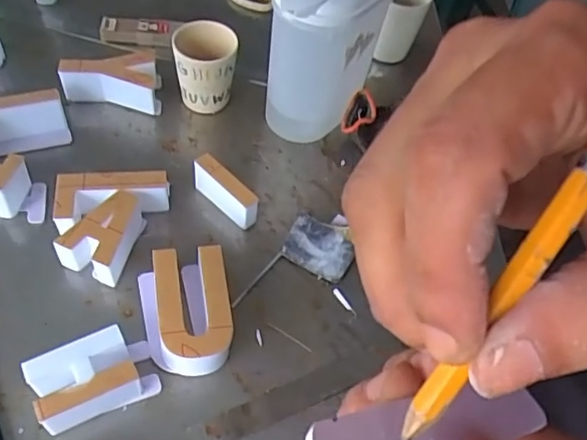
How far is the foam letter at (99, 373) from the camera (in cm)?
48.2
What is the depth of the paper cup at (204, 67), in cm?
68.0
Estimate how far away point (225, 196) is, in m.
0.595
